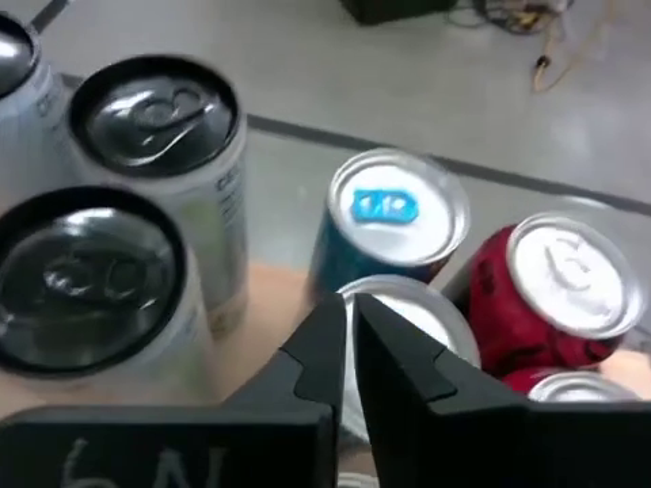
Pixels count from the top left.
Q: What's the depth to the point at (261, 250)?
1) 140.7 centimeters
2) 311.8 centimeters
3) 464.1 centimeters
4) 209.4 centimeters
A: 1
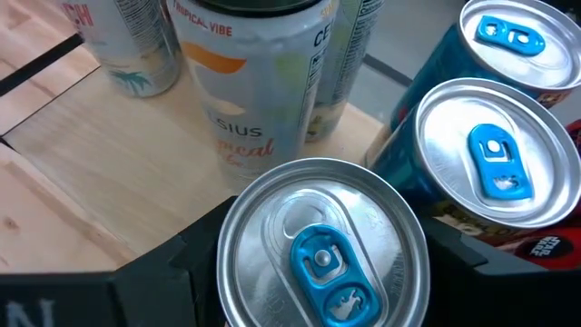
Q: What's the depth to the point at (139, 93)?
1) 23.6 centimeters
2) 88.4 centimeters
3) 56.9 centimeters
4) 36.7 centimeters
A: 1
